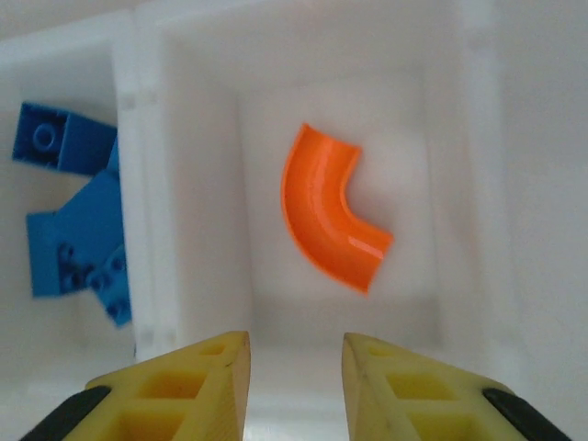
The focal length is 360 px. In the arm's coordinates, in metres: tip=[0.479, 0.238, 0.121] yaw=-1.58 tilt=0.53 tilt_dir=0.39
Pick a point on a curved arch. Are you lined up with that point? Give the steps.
Curved arch: pixel (340, 243)
Where the gripper would land: (338, 286)
Offset right in the image: about 0.003 m
Offset up in the image: about 0.024 m
Image right, in the arm's axes = (cos(yaw), sin(yaw)) = (cos(-1.58), sin(-1.58)) = (-0.009, -1.000)
Image up, in the arm's axes = (-sin(yaw), cos(yaw)) = (1.000, -0.009)
Move = offset right * image right + offset up * image up = 0.003 * (-0.009, -1.000) + 0.024 * (1.000, -0.009) = (0.024, -0.003) m
Goal = tip + move = (0.479, 0.238) + (0.024, -0.003) = (0.503, 0.235) m
Distance to move = sqrt(0.024^2 + (-0.003)^2) = 0.024 m
Lined up (within 0.02 m)? 0.024 >= 0.02, so no
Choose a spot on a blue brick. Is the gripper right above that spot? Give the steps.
Blue brick: pixel (56, 138)
Where the gripper would land: (338, 286)
Offset right in the image: about -0.142 m
Offset up in the image: about 0.077 m
Image right, in the arm's axes = (cos(yaw), sin(yaw)) = (cos(-1.58), sin(-1.58)) = (-0.009, -1.000)
Image up, in the arm's axes = (-sin(yaw), cos(yaw)) = (1.000, -0.009)
Move = offset right * image right + offset up * image up = -0.142 * (-0.009, -1.000) + 0.077 * (1.000, -0.009) = (0.078, 0.141) m
Goal = tip + move = (0.479, 0.238) + (0.078, 0.141) = (0.557, 0.379) m
Distance to move = sqrt(0.078^2 + 0.141^2) = 0.161 m
Lined up (within 0.02 m)? 0.161 >= 0.02, so no
